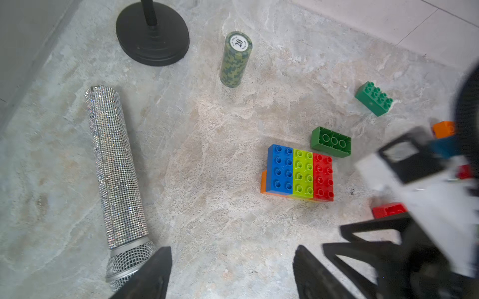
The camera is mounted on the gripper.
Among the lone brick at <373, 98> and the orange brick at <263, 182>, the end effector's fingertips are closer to the orange brick.
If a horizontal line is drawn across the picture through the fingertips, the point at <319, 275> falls below it.
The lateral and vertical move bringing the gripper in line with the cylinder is 3 mm right and 94 mm up.
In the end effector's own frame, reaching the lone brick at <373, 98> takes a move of 277 mm right, 34 mm up and 279 mm forward.
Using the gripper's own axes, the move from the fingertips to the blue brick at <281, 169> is 66 mm right, 31 mm down and 134 mm forward.
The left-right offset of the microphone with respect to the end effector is 132 mm left.
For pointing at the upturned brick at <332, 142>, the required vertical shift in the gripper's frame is down.
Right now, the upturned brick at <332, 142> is 268 mm from the gripper tips.
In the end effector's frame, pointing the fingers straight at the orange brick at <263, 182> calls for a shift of 46 mm right and 57 mm down.
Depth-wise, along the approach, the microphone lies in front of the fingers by 103 mm.
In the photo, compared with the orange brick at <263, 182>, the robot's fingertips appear lower.
